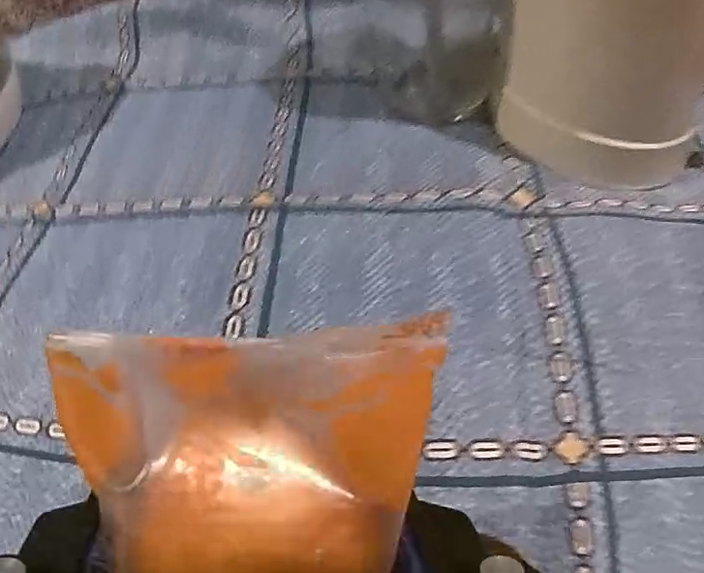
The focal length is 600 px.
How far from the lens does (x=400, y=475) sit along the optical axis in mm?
93

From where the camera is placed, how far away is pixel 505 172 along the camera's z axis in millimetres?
297

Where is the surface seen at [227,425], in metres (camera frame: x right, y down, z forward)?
(-0.019, 0.022, 0.091)

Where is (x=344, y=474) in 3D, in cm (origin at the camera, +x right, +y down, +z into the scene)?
(-0.1, 2.9, 9.1)

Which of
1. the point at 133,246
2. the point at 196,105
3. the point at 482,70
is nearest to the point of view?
the point at 133,246

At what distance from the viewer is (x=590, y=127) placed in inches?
10.97

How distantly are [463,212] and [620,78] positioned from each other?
0.344 feet

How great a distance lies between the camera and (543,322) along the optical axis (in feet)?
0.75

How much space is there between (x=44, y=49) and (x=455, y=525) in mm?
457

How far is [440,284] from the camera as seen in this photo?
0.24 meters

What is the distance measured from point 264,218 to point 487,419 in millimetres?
139

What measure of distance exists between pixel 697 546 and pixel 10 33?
1.885 feet

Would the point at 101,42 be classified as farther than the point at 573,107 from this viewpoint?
Yes

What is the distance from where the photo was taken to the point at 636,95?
0.26 m

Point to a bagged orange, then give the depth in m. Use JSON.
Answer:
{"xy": [255, 562], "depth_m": 0.084}

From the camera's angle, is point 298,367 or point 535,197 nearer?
point 298,367

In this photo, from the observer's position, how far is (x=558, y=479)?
0.613 ft

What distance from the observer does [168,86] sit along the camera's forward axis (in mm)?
371
